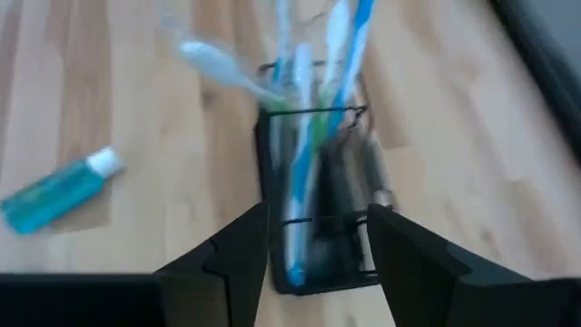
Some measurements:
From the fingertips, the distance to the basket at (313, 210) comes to 10.9 centimeters.
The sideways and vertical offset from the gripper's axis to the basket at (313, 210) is 0.6 centimeters to the right and 5.2 centimeters down.
